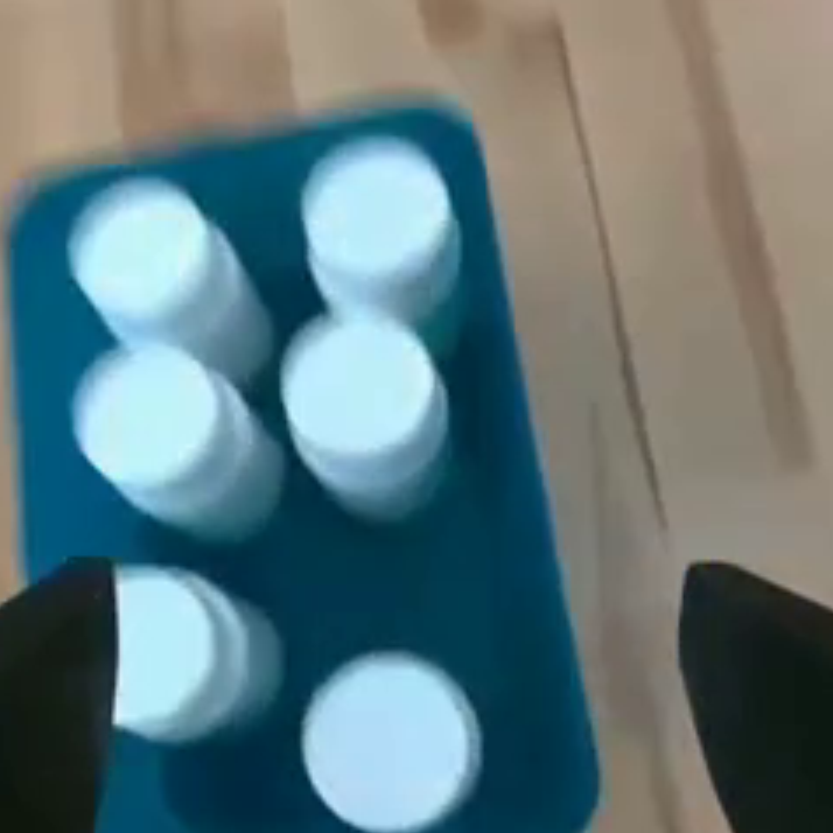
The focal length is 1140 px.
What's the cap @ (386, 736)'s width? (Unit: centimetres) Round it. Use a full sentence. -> The real-world width of the cap @ (386, 736) is close to 4 centimetres.
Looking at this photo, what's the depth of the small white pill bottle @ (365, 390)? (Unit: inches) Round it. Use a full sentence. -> In camera coordinates, the small white pill bottle @ (365, 390) has a depth of 10 inches.
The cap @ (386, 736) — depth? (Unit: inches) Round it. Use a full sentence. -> The cap @ (386, 736) sits 9 inches from the camera.
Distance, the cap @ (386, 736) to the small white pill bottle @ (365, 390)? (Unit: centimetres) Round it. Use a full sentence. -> The cap @ (386, 736) and the small white pill bottle @ (365, 390) sit about 8 centimetres from each other.
